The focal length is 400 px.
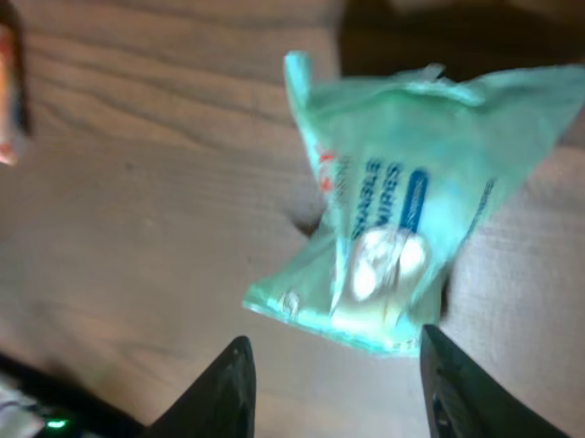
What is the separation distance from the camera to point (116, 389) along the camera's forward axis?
450 mm

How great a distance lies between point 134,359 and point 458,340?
303 millimetres

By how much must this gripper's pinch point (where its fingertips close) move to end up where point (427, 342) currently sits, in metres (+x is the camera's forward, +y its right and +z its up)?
(-0.010, 0.022, 0.007)

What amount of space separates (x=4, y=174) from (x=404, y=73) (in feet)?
0.94

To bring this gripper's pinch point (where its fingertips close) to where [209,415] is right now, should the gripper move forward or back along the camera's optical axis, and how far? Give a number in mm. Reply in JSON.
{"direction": "back", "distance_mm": 31}

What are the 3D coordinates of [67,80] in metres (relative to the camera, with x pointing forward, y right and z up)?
(0.201, -0.109, 0.068)

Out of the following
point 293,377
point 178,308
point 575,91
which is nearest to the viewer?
point 575,91

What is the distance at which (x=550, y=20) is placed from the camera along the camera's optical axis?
96mm

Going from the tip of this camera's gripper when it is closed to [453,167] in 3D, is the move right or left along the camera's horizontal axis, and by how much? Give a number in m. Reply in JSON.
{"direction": "right", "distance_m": 0.035}

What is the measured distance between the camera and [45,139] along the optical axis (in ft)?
0.79

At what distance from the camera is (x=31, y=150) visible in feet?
0.83

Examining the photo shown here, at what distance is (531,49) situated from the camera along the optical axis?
10.1 centimetres

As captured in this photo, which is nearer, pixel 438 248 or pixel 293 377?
pixel 438 248

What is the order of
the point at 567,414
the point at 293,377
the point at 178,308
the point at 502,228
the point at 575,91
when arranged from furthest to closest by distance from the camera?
the point at 178,308, the point at 293,377, the point at 567,414, the point at 502,228, the point at 575,91

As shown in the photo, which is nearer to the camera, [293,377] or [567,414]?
[567,414]

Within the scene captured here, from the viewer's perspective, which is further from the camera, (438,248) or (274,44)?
(274,44)

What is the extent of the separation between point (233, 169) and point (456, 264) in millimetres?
103

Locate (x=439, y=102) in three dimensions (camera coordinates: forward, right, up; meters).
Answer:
(0.105, 0.040, 0.032)

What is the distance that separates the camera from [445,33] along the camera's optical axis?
11.0 cm

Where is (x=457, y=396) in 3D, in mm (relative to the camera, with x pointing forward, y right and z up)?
(66, 29, -31)

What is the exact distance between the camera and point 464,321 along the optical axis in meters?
0.16

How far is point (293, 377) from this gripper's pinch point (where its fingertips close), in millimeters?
176

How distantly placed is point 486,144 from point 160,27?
0.13 m

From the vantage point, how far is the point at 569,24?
3.72 inches

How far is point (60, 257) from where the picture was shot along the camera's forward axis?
1.055 ft

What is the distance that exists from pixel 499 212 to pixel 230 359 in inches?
4.03

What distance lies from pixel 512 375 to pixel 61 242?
1.005 feet
